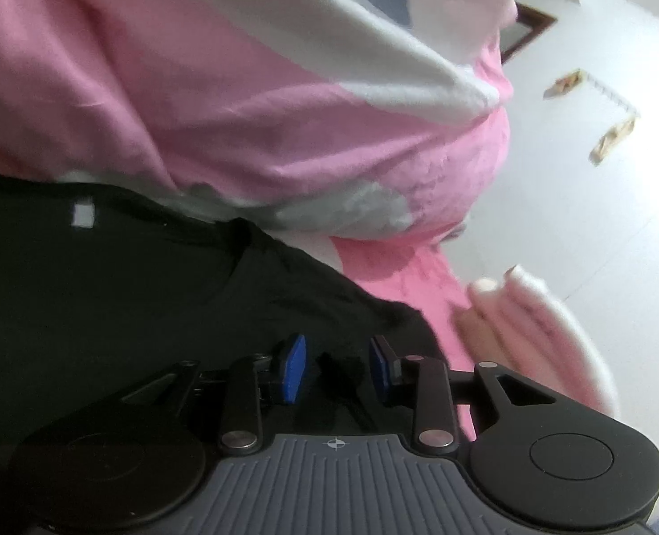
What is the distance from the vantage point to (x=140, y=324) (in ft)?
0.338

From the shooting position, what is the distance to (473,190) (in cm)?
24.0

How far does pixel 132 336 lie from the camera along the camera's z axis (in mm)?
98

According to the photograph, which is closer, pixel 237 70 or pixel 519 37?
pixel 237 70

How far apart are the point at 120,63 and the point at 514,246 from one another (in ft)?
4.561

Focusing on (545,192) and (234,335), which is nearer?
(234,335)

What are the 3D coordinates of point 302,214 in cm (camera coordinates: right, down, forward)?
(-1.4, -2.8, 17.5)

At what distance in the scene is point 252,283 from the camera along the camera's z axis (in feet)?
0.516

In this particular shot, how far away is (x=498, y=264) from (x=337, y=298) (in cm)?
125.0

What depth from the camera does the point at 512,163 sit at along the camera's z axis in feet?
4.044

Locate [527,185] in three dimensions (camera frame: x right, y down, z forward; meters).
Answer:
(0.820, -0.337, 1.188)

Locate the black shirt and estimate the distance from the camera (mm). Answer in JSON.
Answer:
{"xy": [158, 292], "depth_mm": 116}

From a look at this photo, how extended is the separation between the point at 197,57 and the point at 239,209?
0.078 metres

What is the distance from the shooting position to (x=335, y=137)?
14.0cm

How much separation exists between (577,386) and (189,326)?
0.397 m

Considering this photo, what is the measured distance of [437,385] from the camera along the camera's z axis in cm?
8.3

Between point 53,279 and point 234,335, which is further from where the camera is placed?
point 234,335

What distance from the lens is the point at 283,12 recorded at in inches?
3.53
